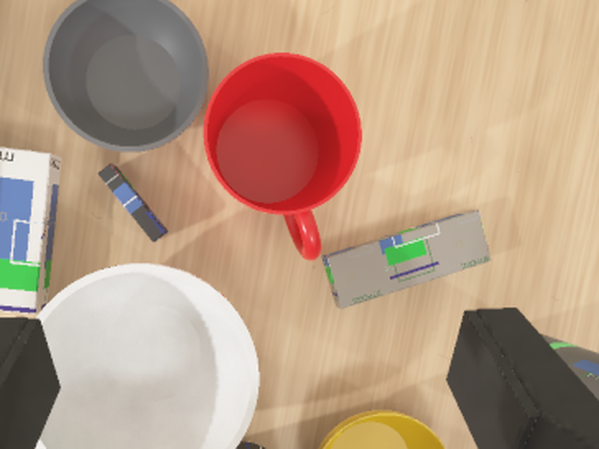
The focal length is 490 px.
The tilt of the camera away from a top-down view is 11°.
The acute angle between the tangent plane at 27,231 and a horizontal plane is 0°.
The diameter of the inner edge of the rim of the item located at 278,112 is 3 inches.
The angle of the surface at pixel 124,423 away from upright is 40°.
